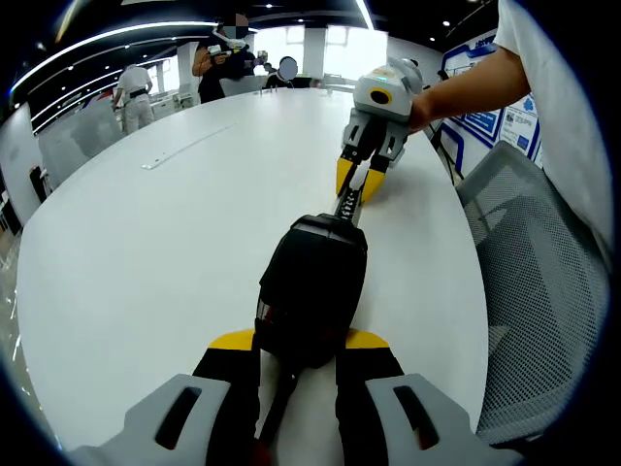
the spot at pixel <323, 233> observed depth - 9 centimeters
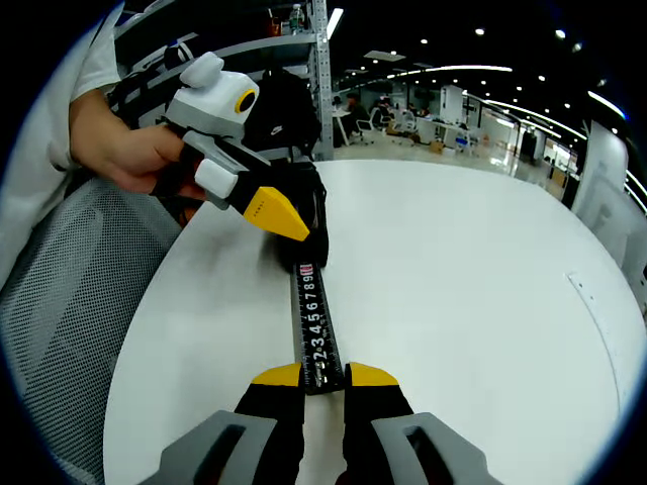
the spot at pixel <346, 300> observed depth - 18 centimeters
